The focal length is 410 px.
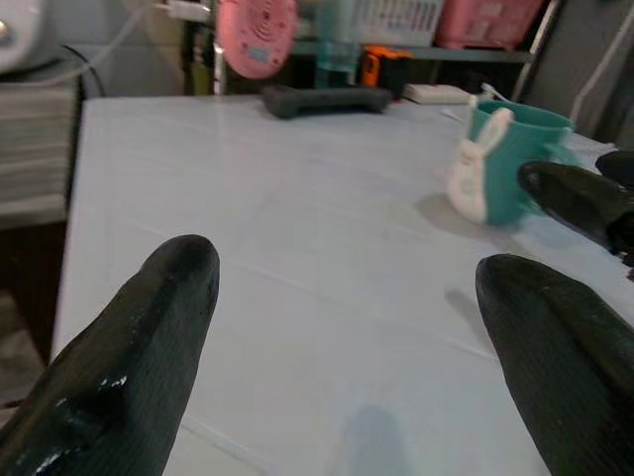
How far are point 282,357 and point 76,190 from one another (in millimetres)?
260

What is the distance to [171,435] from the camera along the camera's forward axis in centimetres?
7.2

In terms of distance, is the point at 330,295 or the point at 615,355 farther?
the point at 330,295

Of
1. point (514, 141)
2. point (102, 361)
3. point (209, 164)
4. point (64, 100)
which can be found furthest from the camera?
point (64, 100)

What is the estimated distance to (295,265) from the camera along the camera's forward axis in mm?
284

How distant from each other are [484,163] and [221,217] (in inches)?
8.64

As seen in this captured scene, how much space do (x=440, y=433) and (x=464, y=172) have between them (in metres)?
0.230

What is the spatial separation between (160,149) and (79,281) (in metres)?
0.232

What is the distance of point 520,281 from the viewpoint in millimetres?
83

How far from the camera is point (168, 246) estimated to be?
9.0 cm

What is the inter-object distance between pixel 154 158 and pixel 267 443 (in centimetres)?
34.2

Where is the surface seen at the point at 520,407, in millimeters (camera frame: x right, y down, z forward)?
(41, 35, 81)

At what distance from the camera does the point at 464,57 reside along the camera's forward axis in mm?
846

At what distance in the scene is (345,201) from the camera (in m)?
0.375

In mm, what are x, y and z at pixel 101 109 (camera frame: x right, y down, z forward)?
(-303, -176, 553)

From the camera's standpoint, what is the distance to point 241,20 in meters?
0.565

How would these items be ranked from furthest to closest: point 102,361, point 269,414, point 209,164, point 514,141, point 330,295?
point 209,164 > point 514,141 > point 330,295 > point 269,414 > point 102,361

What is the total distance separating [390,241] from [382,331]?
0.337 feet

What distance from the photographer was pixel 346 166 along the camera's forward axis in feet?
1.472

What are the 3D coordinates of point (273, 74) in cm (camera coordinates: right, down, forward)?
(-7.9, -27.5, 68.1)

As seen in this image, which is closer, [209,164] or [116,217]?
[116,217]

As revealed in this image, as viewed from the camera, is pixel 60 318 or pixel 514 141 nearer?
pixel 60 318

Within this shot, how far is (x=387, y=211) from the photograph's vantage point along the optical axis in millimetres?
366
